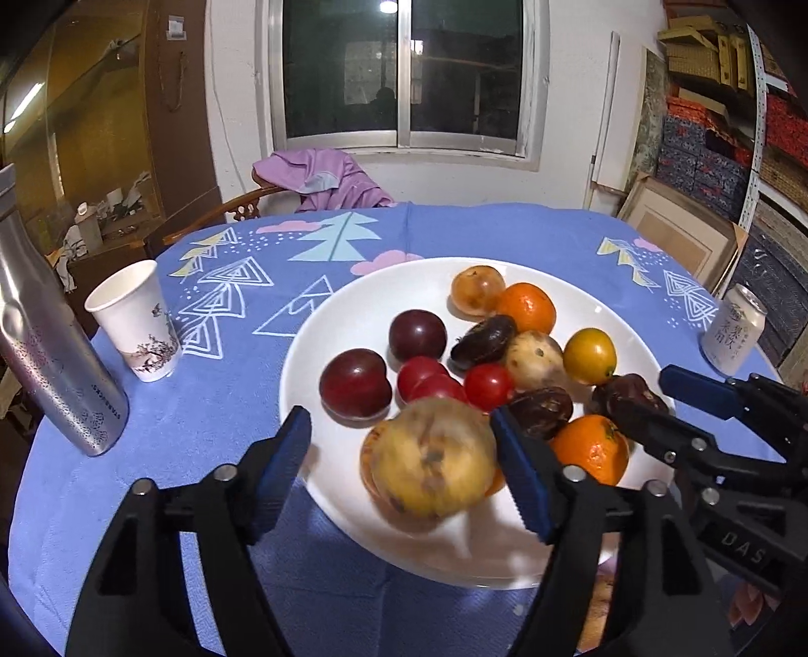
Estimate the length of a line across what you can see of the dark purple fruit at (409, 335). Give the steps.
True size ≈ 3.7 cm
Endpoints: (388, 338), (446, 332)
Apparent size = sqrt((446 - 388)^2 + (338 - 332)^2) = 58 px
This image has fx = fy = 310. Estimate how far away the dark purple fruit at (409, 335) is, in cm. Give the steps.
Distance from the camera = focal length * true size / apparent size = 310 * 3.7 / 58 = 19.8 cm
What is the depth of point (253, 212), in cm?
90.8
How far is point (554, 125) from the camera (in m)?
0.981
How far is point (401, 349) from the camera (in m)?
0.191
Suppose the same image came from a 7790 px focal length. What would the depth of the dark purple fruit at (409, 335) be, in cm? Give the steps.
Distance from the camera = focal length * true size / apparent size = 7790 * 3.7 / 58 = 496.9 cm
